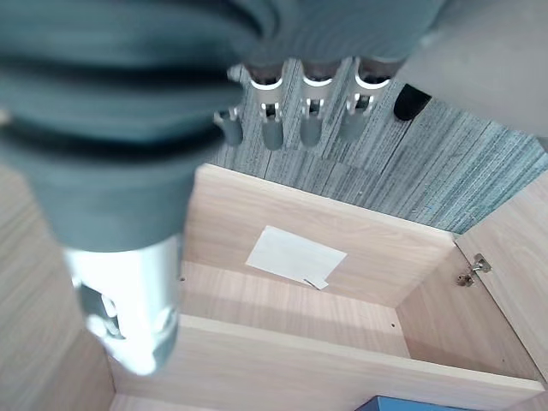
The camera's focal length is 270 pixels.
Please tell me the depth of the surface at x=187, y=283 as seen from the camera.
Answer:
It's about 0.64m away.
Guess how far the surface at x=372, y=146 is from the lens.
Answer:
Around 0.69m.
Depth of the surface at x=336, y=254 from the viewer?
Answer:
It's roughly 0.63m from the lens.
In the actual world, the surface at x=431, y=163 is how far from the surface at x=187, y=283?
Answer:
Approximately 0.68m.
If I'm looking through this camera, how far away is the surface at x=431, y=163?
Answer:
About 0.70m.
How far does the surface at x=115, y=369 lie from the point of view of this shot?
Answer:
About 0.43m from the camera.
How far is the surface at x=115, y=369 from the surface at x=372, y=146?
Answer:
That's roughly 0.72m.
